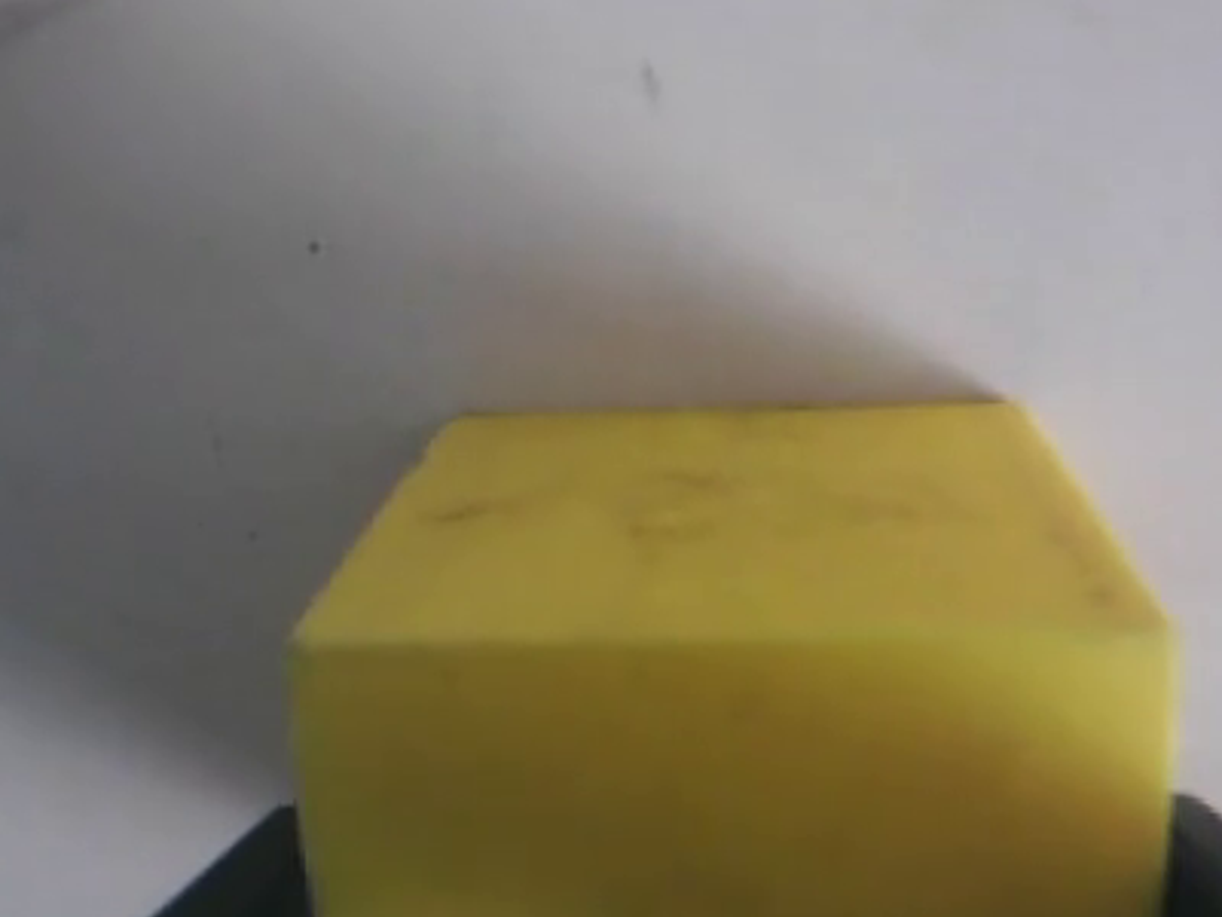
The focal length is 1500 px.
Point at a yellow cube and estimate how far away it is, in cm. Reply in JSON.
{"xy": [731, 738], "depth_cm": 9.2}
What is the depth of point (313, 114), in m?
0.150
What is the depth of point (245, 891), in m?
0.097
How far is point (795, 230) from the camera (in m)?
0.152
